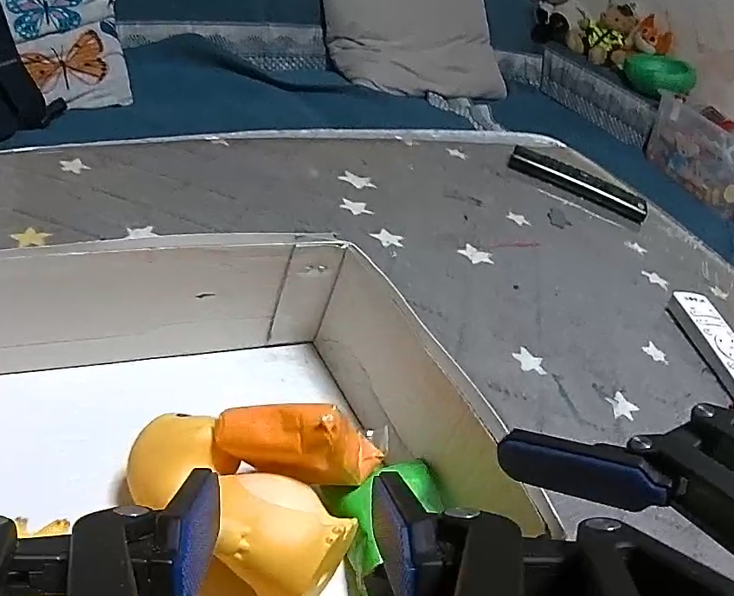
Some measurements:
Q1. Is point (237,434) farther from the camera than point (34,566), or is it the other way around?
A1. Point (237,434), it's more distant.

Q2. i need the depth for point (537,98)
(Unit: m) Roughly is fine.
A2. Somewhere near 2.20m.

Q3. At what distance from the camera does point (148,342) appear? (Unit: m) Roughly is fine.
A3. Approximately 0.31m.

